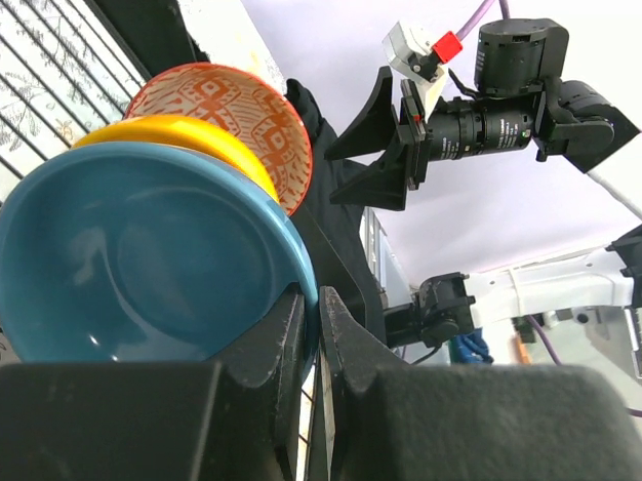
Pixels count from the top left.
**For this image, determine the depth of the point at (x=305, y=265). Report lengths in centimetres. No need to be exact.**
13

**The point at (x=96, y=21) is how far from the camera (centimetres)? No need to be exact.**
29

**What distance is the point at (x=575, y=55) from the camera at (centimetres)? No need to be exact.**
62

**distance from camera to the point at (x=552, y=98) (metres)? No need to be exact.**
0.37

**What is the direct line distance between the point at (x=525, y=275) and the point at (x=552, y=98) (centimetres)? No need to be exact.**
26

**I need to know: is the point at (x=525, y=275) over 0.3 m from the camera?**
Yes

